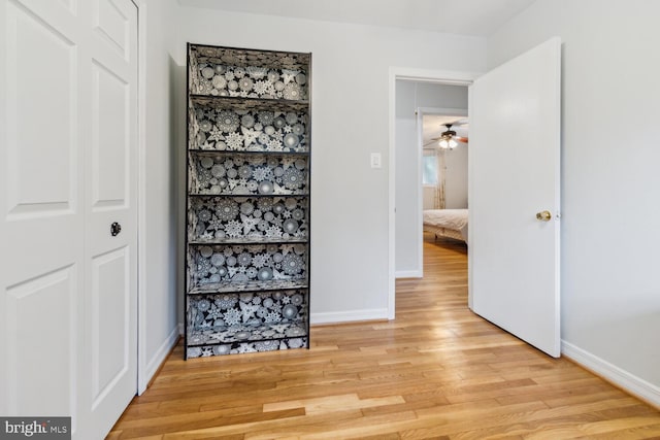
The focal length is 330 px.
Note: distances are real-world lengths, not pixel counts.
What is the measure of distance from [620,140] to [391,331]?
1.85 m

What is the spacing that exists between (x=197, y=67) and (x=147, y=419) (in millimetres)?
2081

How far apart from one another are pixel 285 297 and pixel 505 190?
1829 millimetres

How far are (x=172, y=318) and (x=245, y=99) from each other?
1.56 m

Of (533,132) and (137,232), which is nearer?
(137,232)

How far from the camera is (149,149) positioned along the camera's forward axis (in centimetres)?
174

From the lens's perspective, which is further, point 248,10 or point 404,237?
point 404,237

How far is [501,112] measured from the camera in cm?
247

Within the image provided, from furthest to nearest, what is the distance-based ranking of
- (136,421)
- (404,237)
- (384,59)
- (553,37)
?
(404,237) > (384,59) > (553,37) > (136,421)

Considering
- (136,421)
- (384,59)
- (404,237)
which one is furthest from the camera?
(404,237)

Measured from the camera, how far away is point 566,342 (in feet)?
6.88

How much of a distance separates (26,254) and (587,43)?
2.84 m

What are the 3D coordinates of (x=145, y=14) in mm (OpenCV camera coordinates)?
(-942, -1051, 1673)

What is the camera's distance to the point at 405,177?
13.7 feet

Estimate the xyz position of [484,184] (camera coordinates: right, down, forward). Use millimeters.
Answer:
(1264, -288, 2680)

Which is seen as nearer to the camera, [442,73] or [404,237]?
[442,73]

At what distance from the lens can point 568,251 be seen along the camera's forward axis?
2080 millimetres

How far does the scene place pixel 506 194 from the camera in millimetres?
2424

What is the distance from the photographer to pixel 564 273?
6.93ft

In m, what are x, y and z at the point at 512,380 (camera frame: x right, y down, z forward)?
(1.02, 0.90, 1.82)

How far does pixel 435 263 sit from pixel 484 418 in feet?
11.9

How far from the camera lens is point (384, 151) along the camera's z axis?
2.67 m

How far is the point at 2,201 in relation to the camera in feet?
2.76
